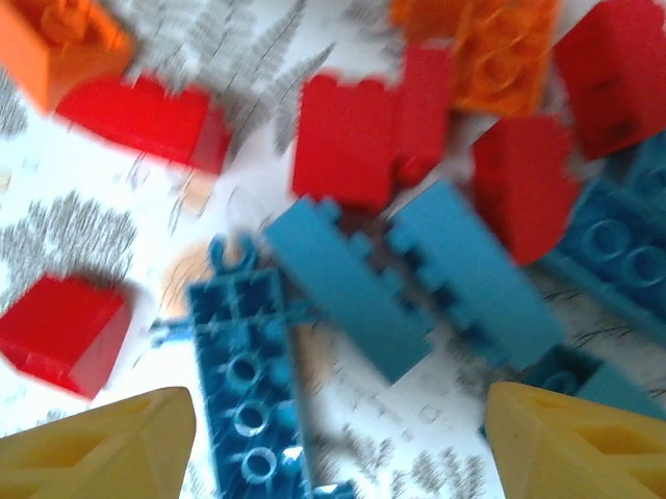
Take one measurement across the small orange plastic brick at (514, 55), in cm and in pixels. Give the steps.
True size ~ 3.3 cm
Endpoints: (453, 46), (548, 61)
Size in pixels = sqrt((548 - 453)**2 + (61 - 46)**2) = 96 px
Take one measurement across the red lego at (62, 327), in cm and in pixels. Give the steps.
True size ~ 4.0 cm
Endpoints: (42, 378), (81, 280)
Size in pixels = sqrt((81 - 42)**2 + (378 - 280)**2) = 105 px
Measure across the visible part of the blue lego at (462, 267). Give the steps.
True size ~ 6.3 cm
Endpoints: (410, 203), (536, 360)
Size in pixels = sqrt((536 - 410)**2 + (360 - 203)**2) = 201 px
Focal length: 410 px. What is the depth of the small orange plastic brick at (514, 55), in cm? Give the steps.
Distance from the camera = focal length * true size / size in pixels = 410 * 3.3 / 96 = 14.1 cm
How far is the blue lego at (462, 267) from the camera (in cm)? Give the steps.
Distance from the camera = focal length * true size / size in pixels = 410 * 6.3 / 201 = 12.9 cm
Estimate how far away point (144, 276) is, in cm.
16.0
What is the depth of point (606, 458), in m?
0.059
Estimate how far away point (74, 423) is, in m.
0.072
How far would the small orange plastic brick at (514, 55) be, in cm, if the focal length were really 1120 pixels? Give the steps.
Distance from the camera = focal length * true size / size in pixels = 1120 * 3.3 / 96 = 38.5 cm
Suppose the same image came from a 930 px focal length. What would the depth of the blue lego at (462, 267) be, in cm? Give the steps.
Distance from the camera = focal length * true size / size in pixels = 930 * 6.3 / 201 = 29.1 cm
